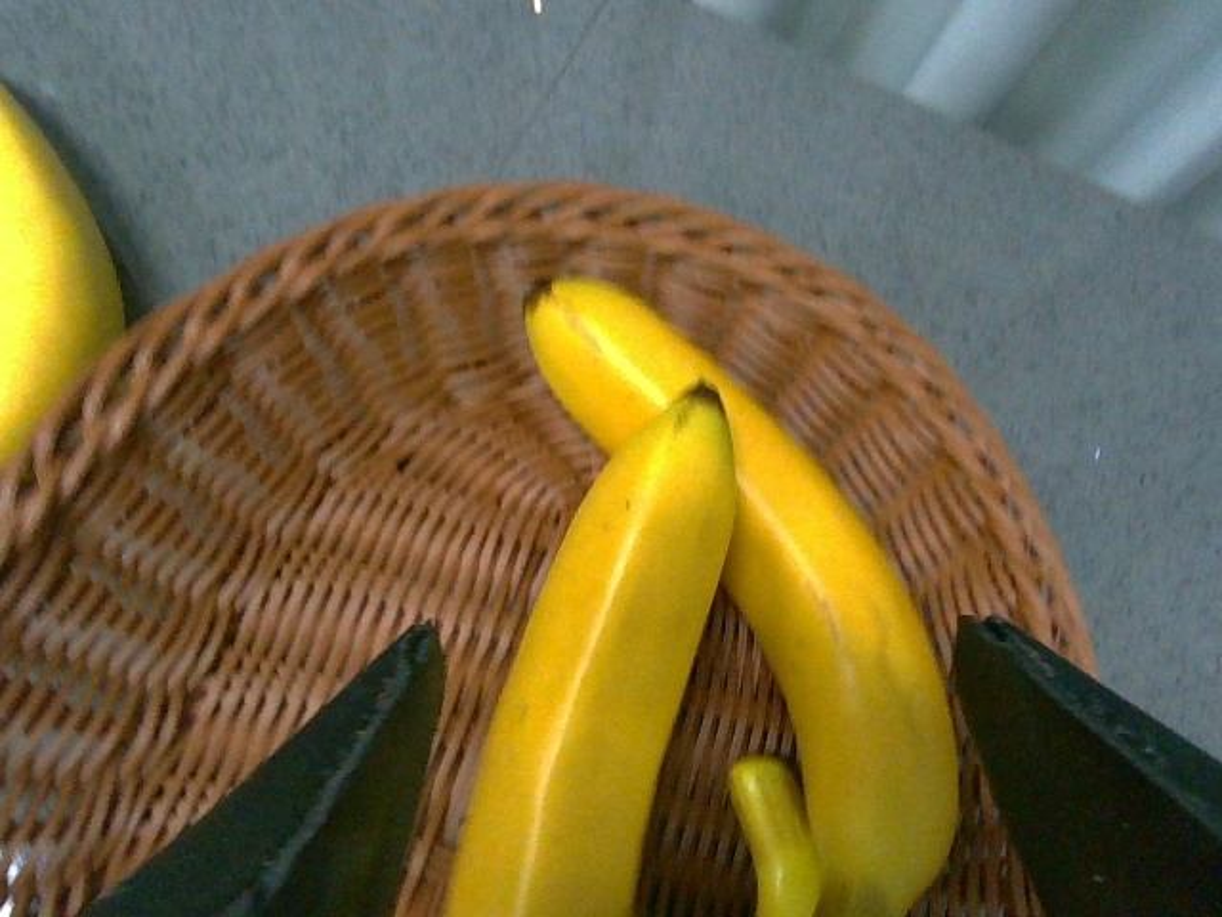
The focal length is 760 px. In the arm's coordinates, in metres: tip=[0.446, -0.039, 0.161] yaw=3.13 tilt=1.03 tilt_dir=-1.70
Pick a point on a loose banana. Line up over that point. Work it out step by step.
Loose banana: pixel (48, 287)
Going straight down, the gripper lands at: (588, 717)
Error right in the picture ≈ -0.147 m
Error up in the picture ≈ 0.109 m
Picture right, in the arm's axes = (cos(yaw), sin(yaw)) = (cos(3.13), sin(3.13)) = (-1.000, 0.012)
Picture up, in the arm's axes = (-sin(yaw), cos(yaw)) = (-0.012, -1.000)
Move = error right · picture right + error up · picture up = -0.147 · (-1.000, 0.012) + 0.109 · (-0.012, -1.000) = (0.146, -0.111) m
Target = tip + move = (0.446, -0.039) + (0.146, -0.111) = (0.592, -0.150) m
Distance to move = √(0.146² + (-0.111)²) = 0.183 m
Lined up before moving (within 0.02 m)? 0.183 ≥ 0.02, so no
